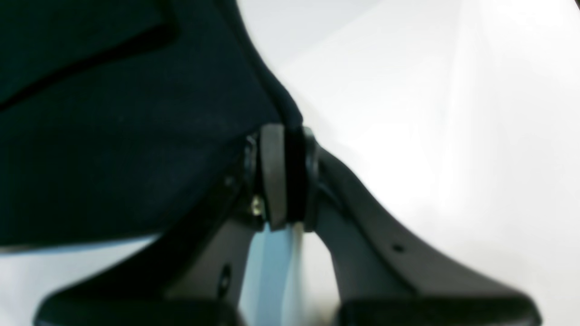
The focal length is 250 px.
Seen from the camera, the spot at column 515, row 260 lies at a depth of 12 cm.
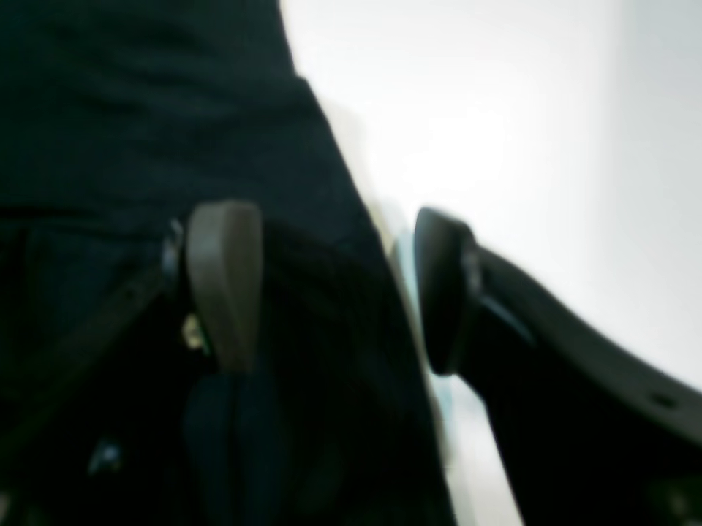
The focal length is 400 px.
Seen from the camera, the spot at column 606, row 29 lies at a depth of 13 cm.
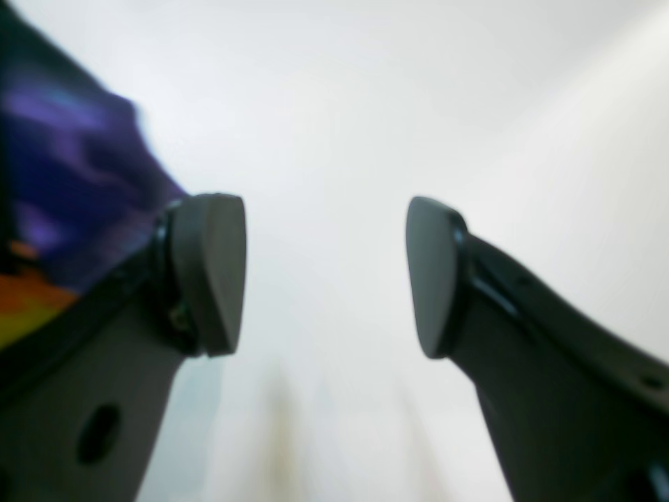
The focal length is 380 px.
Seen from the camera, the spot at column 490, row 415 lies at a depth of 8 cm.
